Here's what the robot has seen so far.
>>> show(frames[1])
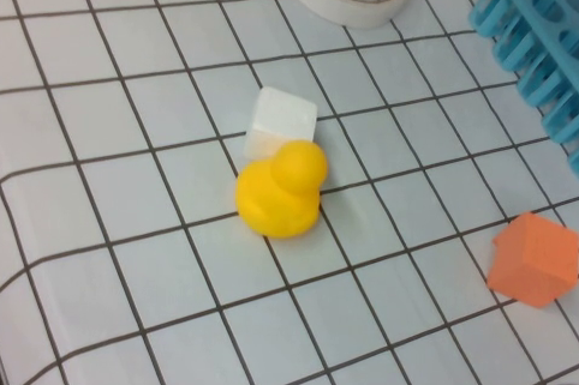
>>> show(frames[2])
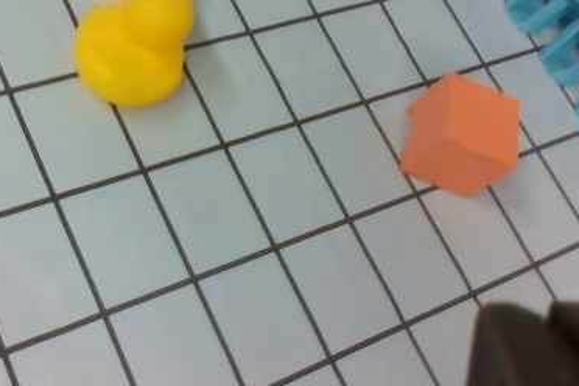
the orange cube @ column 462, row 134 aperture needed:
2.1 inches
